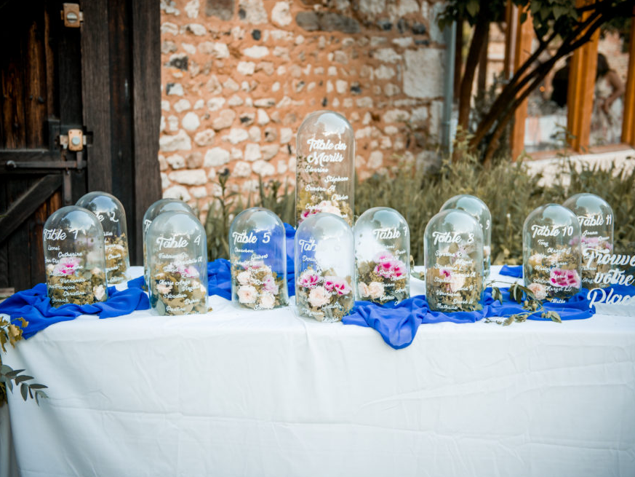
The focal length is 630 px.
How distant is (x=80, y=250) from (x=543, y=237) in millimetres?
1606

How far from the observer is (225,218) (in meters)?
4.19

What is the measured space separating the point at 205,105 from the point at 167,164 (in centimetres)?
52

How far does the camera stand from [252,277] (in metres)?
2.17

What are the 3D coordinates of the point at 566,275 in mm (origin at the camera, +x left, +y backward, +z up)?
(-880, -2197, -131)

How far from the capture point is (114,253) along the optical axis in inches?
102

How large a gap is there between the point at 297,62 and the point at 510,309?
11.2 feet

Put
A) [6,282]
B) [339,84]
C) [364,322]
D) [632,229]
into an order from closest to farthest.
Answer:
[364,322] → [6,282] → [632,229] → [339,84]

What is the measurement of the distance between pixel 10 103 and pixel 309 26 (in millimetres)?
2405

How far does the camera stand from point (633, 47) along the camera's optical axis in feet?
25.3

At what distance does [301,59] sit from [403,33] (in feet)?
3.47

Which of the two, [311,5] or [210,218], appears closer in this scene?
[210,218]

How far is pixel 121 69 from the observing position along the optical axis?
3.83 meters

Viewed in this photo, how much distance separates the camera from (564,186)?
510 centimetres

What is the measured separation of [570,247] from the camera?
217 centimetres

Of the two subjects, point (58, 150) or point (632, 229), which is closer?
point (58, 150)

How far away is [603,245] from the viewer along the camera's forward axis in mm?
2369

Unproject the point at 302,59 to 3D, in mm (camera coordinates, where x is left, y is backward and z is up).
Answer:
(122, -5013, 1433)

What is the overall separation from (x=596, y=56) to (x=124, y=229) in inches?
245

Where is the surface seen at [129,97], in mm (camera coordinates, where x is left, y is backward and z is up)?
(1154, -3860, 868)

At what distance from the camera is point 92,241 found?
7.14 ft

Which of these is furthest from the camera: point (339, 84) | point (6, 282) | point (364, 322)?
point (339, 84)

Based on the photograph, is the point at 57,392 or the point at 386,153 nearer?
the point at 57,392
